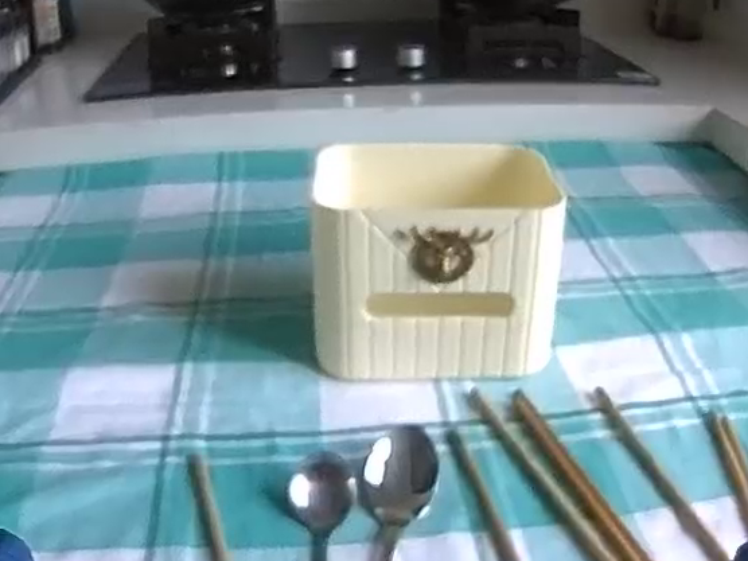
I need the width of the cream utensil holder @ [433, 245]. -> 0.157m.
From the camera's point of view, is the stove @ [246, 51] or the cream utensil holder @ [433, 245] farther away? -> The stove.
